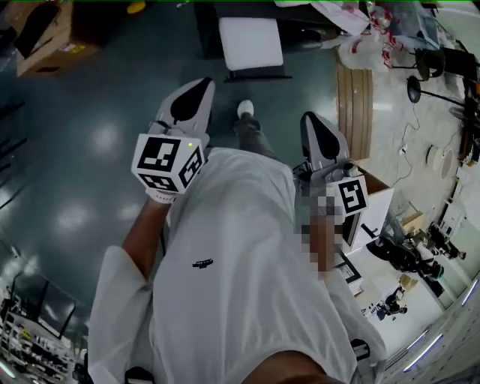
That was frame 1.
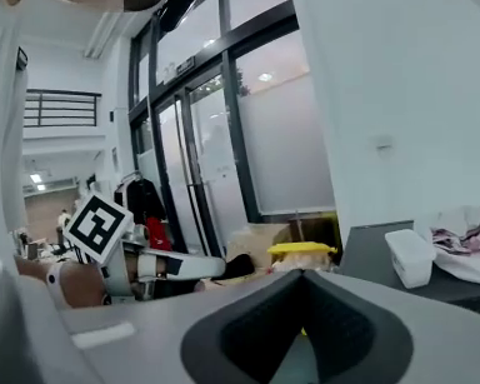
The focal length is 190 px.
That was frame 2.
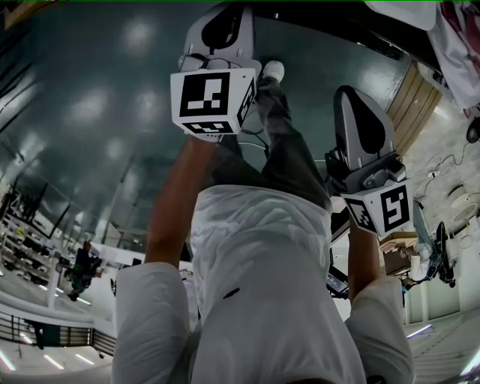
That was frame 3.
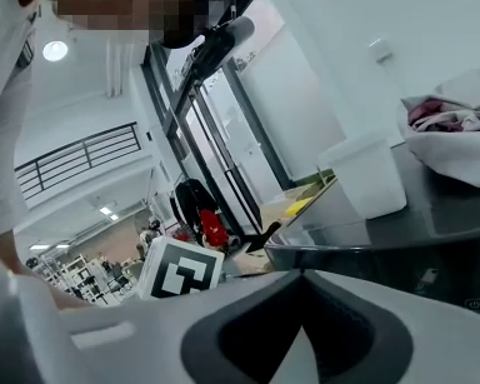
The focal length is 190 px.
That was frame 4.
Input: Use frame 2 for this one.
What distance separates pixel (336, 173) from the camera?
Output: 1.072 m
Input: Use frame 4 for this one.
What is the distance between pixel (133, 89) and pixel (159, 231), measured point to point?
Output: 3.040 m
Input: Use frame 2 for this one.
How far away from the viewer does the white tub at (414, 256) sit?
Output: 0.270 m
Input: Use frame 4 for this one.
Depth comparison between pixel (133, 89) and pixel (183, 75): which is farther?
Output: Pixel (133, 89)
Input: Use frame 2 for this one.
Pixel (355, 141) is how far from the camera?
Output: 0.978 m
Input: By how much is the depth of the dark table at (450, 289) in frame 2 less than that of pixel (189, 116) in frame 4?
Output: 2.647 m
